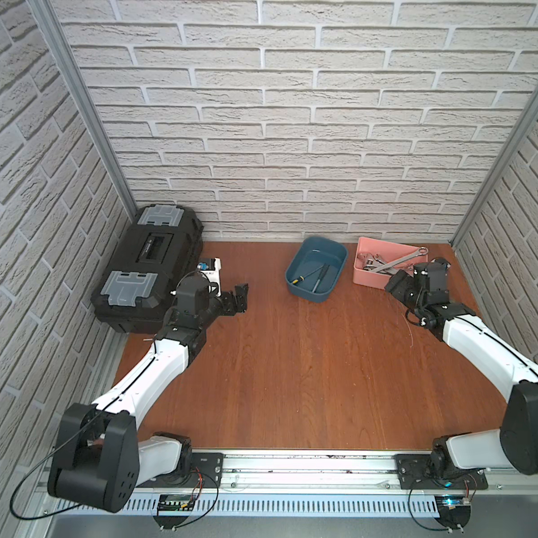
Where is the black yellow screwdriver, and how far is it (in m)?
(300, 278), 1.104 m
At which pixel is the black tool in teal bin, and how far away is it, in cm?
(321, 268), 114.5 cm
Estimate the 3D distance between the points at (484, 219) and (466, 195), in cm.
10.3
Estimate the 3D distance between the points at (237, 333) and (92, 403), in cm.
55.1
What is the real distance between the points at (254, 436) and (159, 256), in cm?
55.7
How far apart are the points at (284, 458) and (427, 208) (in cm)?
93.1
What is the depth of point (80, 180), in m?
0.866
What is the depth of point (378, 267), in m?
1.109
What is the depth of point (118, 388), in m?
0.477
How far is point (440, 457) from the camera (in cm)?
66.7
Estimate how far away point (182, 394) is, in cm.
87.2
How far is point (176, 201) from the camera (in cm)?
114.0
